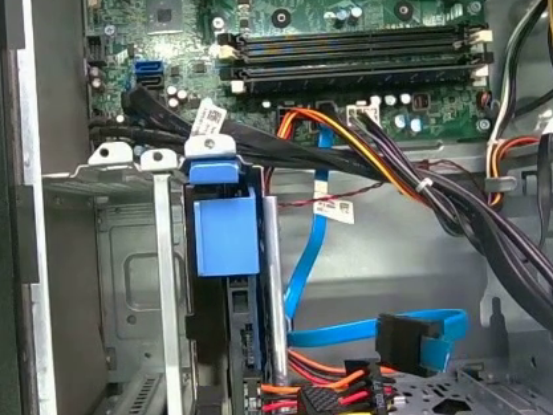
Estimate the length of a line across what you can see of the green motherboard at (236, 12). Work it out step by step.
Actual size ≈ 24.5 cm
Endpoints: (86, 12), (484, 12)
Size in pixels = 484 − 86 = 398 px
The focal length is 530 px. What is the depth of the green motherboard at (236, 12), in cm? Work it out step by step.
Distance = focal length × actual size ÷ size in pixels = 530 × 24.5 ÷ 398 = 32.6 cm
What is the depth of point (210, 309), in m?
0.185
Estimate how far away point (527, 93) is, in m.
0.329
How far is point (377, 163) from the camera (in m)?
0.267
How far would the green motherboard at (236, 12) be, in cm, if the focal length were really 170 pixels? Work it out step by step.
Distance = focal length × actual size ÷ size in pixels = 170 × 24.5 ÷ 398 = 10.5 cm
